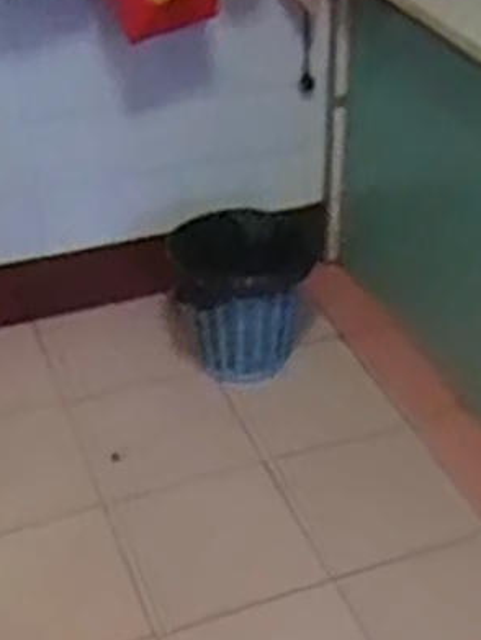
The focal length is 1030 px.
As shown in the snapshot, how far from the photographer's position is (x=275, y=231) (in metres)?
2.043

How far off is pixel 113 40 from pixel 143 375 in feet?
2.019

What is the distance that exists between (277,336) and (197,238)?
28.1cm

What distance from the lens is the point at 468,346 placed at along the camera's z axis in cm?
185.1

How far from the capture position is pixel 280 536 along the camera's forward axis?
5.471 ft

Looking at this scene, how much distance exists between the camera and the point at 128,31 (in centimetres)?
173.2

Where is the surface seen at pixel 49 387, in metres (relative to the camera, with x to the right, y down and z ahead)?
(-0.345, 0.121, 1.910)

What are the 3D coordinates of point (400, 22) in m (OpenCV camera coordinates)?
(0.258, -0.482, 1.649)

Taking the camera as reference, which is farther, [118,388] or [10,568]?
[118,388]

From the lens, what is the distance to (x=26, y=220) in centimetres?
192.8

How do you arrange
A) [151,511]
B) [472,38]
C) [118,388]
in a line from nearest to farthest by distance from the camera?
[472,38]
[151,511]
[118,388]

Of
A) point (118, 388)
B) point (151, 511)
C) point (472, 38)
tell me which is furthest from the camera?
point (118, 388)

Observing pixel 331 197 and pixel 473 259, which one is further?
pixel 331 197

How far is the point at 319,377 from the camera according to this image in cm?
202.3

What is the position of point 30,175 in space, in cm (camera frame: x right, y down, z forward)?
(-37.8, -26.0, 189.0)

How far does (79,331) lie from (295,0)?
71.6cm

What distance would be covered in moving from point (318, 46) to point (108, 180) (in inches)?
17.94

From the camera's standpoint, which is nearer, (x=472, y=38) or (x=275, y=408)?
(x=472, y=38)

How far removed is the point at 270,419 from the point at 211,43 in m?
0.701

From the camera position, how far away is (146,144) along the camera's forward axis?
189.7cm

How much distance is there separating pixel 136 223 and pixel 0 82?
0.356 m

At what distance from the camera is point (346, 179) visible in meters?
1.997

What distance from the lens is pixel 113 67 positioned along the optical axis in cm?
177.8
